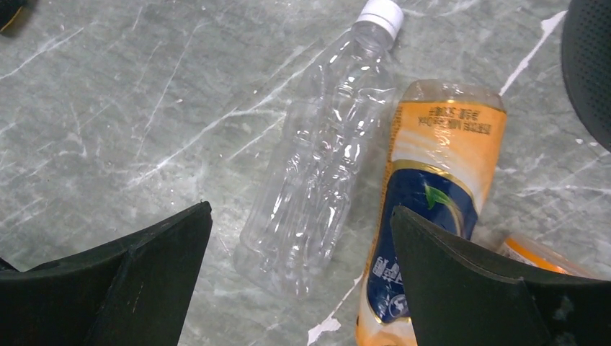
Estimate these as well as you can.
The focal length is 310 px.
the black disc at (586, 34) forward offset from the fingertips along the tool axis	0.139 meters
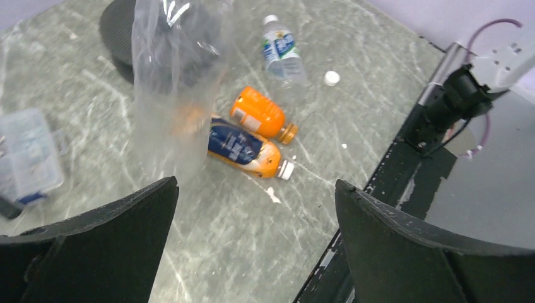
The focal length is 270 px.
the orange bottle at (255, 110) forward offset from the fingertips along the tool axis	0.266 meters
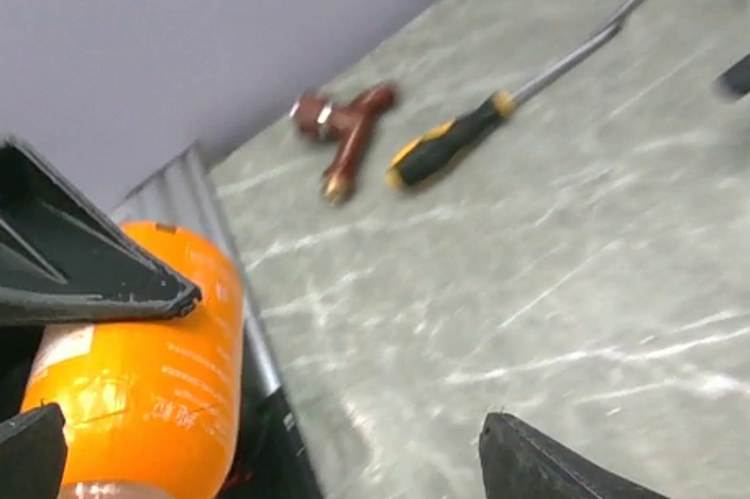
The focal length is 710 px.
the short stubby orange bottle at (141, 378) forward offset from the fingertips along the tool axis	0.030 meters
